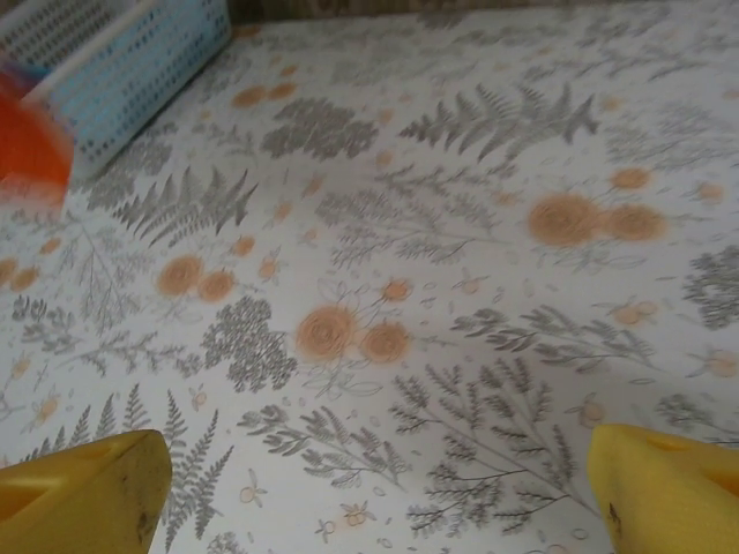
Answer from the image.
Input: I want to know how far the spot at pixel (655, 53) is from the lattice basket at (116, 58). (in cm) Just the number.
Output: 49.3
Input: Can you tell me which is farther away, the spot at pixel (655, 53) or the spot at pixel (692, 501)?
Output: spot at pixel (655, 53)
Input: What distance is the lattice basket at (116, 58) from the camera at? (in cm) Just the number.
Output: 44.2
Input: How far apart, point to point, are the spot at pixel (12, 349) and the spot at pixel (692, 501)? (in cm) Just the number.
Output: 45.7
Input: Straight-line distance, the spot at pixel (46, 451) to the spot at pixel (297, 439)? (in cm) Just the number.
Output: 18.2
